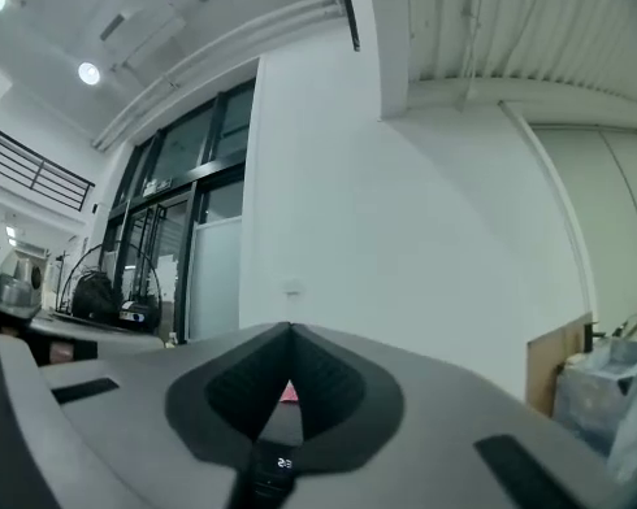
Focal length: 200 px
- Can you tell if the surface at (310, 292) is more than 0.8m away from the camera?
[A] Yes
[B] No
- A
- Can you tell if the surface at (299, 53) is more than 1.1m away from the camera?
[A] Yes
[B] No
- A
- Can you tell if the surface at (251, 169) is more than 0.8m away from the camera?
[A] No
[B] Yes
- B
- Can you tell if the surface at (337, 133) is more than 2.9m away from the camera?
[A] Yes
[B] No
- B
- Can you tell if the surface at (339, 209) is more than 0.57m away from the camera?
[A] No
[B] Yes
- B
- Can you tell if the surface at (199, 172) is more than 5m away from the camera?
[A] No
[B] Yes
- A
